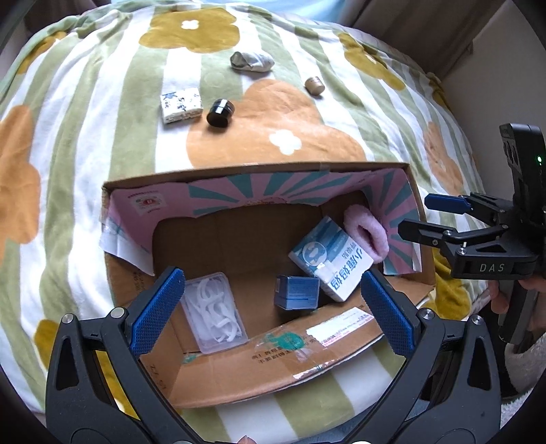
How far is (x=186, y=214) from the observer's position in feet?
0.740

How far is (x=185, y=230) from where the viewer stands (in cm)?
24.1

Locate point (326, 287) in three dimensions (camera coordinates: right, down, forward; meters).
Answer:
(0.066, 0.091, 0.244)

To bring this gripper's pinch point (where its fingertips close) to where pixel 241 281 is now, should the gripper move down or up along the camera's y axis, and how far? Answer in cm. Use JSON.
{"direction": "down", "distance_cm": 4.7}

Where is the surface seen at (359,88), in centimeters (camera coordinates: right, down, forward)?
(22.6, -32.6, 44.7)

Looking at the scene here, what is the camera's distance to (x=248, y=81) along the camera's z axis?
34.6cm

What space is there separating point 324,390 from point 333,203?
268 millimetres

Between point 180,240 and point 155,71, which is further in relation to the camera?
point 155,71

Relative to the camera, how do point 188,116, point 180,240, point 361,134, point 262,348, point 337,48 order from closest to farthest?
point 262,348 → point 180,240 → point 188,116 → point 361,134 → point 337,48

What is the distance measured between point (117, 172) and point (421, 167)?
58.3cm

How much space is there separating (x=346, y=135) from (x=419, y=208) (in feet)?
0.664

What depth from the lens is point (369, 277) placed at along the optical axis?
10.0 cm

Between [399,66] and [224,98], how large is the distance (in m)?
0.779

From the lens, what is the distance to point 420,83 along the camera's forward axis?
618 millimetres

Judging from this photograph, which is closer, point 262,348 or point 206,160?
point 262,348

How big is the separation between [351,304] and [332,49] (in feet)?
2.249

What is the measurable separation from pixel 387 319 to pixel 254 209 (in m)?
0.217

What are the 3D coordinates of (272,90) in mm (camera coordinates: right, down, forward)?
(0, -236, 357)

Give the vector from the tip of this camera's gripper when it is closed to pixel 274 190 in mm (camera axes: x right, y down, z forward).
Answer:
(2, -58, 86)

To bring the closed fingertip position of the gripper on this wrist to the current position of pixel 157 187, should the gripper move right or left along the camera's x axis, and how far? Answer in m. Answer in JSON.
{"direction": "left", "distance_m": 0.089}

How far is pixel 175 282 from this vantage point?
9.6 centimetres

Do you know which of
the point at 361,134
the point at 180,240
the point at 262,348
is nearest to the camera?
the point at 262,348

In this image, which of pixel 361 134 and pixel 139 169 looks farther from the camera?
pixel 361 134

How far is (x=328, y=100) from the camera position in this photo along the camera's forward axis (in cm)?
39.1

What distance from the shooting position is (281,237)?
0.273m

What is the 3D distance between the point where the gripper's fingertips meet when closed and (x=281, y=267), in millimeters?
137

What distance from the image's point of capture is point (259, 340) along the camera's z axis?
0.705 ft
